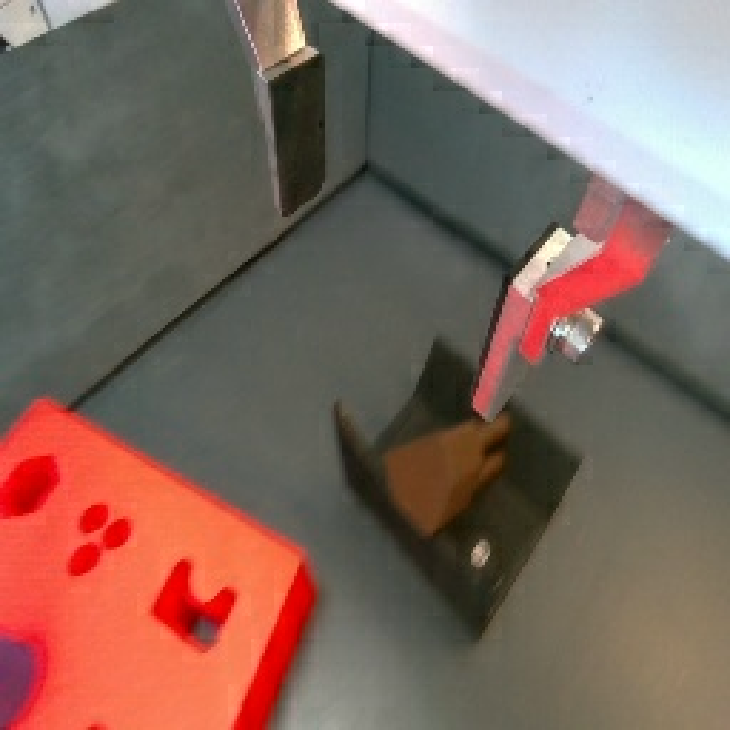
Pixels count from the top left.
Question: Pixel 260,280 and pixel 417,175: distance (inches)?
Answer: Estimated: 7.3 in.

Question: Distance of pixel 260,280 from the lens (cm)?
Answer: 44.6 cm, roughly.

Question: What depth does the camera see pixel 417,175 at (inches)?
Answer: Its depth is about 18.6 in.

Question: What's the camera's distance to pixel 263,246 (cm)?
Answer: Pixel 263,246 sits about 45.8 cm away.

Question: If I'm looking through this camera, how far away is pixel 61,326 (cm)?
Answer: It's roughly 37.8 cm from the lens.

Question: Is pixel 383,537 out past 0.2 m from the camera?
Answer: yes

